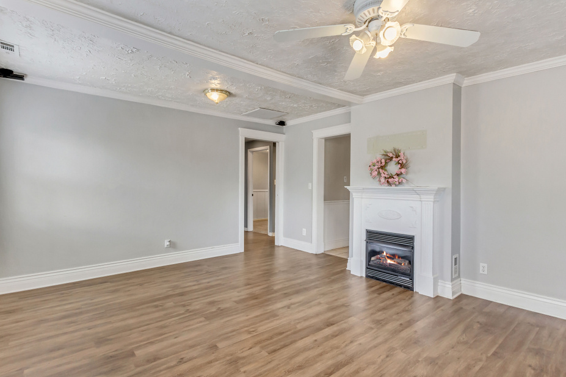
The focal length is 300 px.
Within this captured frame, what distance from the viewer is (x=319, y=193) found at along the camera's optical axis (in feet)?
17.3

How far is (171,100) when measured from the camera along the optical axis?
445cm

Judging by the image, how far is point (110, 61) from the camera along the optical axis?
2.99 m

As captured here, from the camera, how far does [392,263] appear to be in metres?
3.72

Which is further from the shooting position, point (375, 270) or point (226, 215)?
point (226, 215)

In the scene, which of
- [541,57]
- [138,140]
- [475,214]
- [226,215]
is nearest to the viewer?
[541,57]

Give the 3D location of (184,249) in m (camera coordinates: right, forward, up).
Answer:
(-1.57, 4.79, -0.98)

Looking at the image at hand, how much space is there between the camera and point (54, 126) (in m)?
3.69

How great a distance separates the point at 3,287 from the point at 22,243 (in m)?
0.50

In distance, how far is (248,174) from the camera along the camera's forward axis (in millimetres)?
8003

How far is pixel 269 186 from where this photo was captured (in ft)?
24.2

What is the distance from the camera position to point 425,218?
134 inches

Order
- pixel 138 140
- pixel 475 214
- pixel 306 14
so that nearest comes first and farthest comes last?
pixel 306 14, pixel 475 214, pixel 138 140

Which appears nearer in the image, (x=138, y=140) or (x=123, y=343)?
(x=123, y=343)

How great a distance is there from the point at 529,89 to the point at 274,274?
3619 millimetres

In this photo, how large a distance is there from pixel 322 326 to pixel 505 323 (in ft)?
5.53

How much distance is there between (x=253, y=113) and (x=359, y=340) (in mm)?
3848

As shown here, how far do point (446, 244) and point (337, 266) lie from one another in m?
1.66

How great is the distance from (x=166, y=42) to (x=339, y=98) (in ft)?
7.32

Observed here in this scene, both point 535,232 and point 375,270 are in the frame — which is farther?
point 375,270

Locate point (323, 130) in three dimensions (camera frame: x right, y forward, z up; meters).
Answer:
(0.70, 5.13, 1.02)

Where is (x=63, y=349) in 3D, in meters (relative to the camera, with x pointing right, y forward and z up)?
(-1.67, 2.30, -1.22)

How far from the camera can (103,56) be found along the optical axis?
9.44 ft
